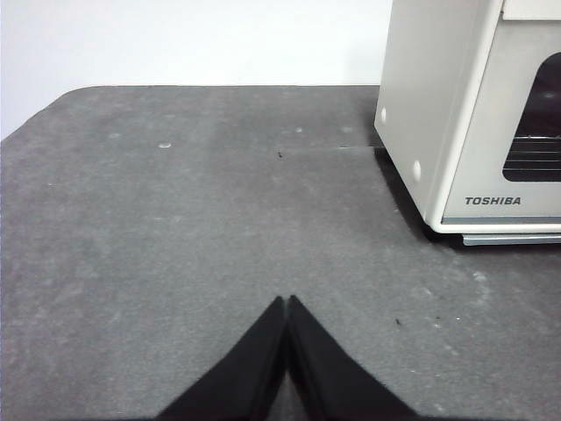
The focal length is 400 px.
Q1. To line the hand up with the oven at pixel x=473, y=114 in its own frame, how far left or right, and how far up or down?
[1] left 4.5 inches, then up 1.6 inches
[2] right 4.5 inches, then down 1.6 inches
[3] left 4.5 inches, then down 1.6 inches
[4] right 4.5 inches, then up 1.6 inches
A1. 4

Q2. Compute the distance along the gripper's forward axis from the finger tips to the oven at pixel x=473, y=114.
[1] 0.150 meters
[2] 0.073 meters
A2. 1

